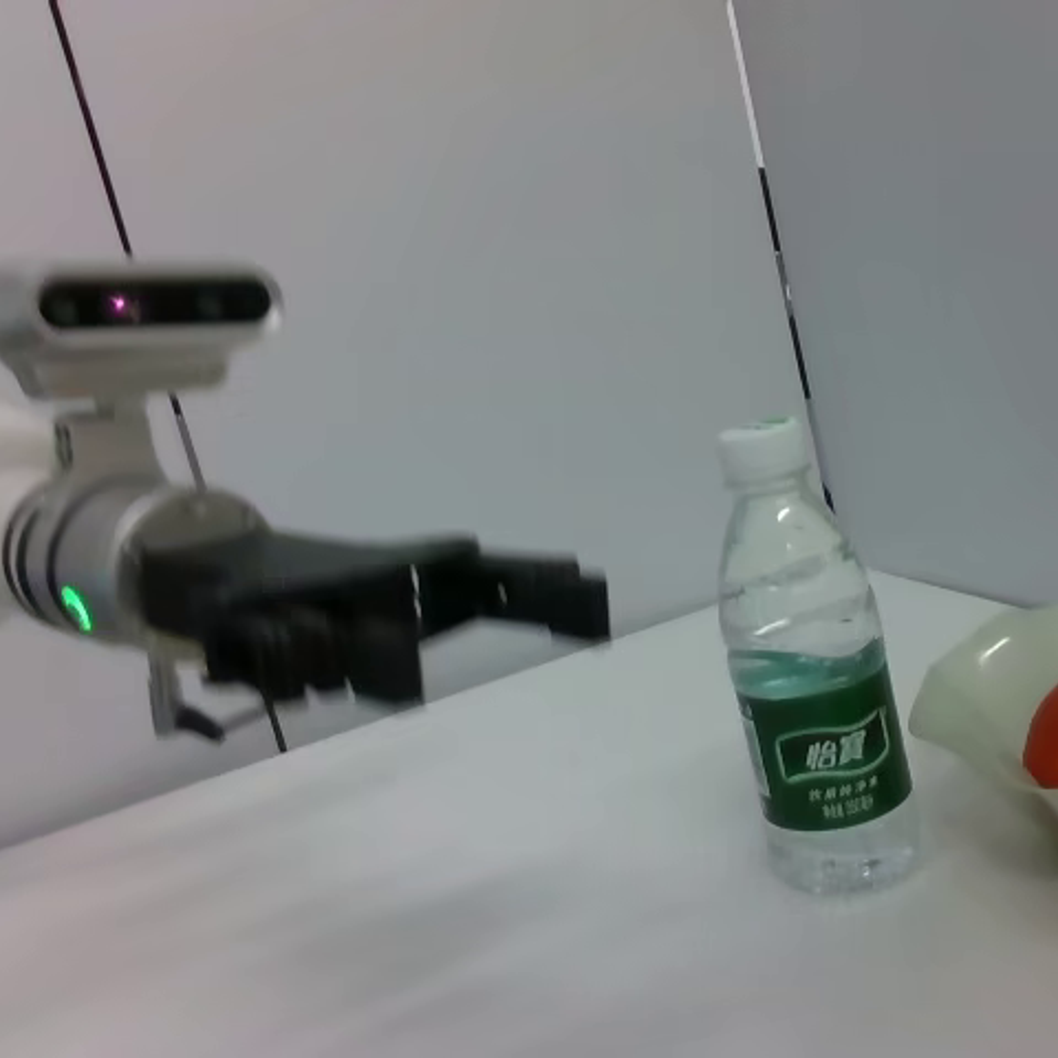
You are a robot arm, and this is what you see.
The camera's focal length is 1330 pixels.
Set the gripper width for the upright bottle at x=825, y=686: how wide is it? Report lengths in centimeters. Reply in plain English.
The true width of the upright bottle at x=825, y=686 is 5.8 centimeters.
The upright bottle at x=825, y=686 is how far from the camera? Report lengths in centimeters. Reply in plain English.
The camera is separated from the upright bottle at x=825, y=686 by 48.1 centimeters.
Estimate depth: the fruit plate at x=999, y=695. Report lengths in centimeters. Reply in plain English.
The fruit plate at x=999, y=695 is at a depth of 56.5 centimeters.
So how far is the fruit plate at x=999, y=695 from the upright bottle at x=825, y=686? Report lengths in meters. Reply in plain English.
The Euclidean distance from the fruit plate at x=999, y=695 to the upright bottle at x=825, y=686 measures 0.118 meters.
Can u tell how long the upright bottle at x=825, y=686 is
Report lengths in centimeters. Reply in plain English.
Judging from the image, the upright bottle at x=825, y=686 is about 17.7 centimeters long.
